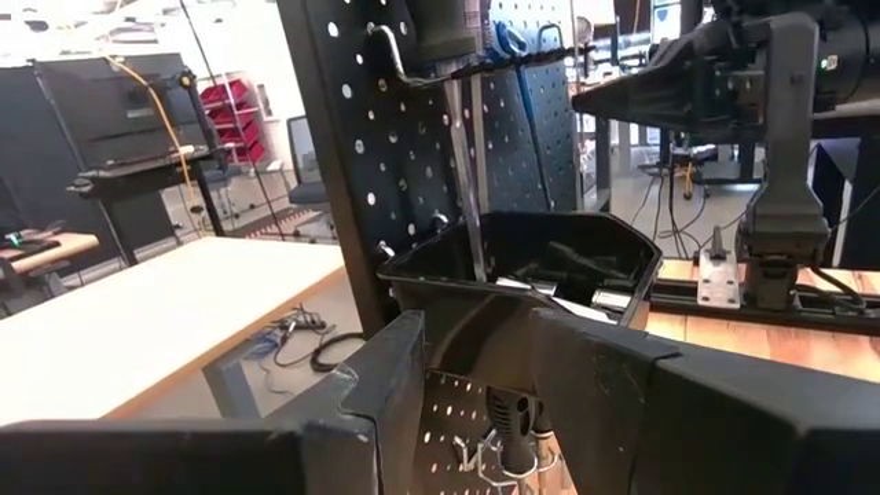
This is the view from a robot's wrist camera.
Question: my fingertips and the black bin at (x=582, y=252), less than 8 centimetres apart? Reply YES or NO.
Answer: NO.

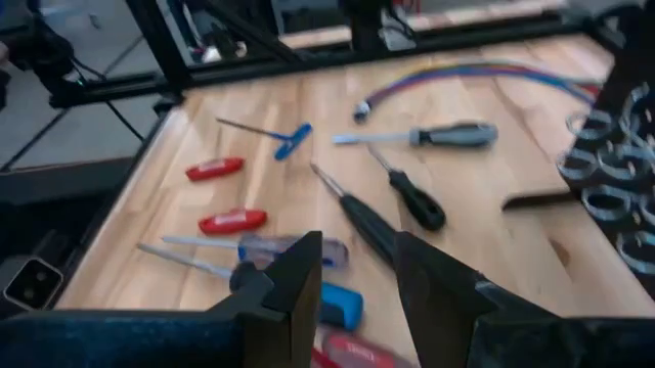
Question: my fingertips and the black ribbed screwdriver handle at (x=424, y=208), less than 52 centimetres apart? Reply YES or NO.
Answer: YES.

